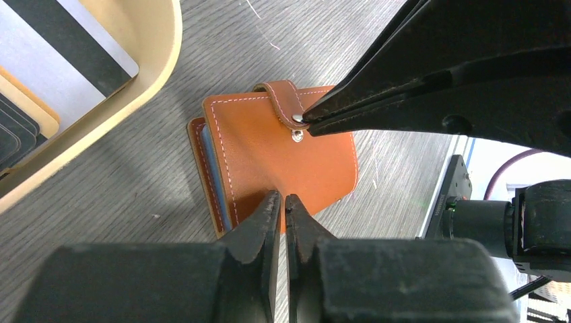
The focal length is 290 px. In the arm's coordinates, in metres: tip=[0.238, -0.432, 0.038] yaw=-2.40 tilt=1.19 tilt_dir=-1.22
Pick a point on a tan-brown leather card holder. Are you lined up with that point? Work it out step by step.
Tan-brown leather card holder: pixel (270, 157)
Spot straight below the gripper: (254, 199)
Offset right in the image ~ -0.007 m, ignoring height (the point only appears right of the landing spot because of the viewpoint)
Offset up in the image ~ 0.020 m
Image right, in the arm's axes = (cos(yaw), sin(yaw)) = (cos(-2.40), sin(-2.40)) = (-0.737, -0.675)
Image up, in the arm's axes = (-sin(yaw), cos(yaw)) = (0.675, -0.737)
Move = offset right * image right + offset up * image up = -0.007 * (-0.737, -0.675) + 0.020 * (0.675, -0.737) = (0.019, -0.010) m
Goal = tip + move = (0.238, -0.432) + (0.019, -0.010) = (0.257, -0.442) m
Length of the move = sqrt(0.019**2 + (-0.010)**2) = 0.021 m
Lined up (within 0.02 m)? 0.021 >= 0.02, so no
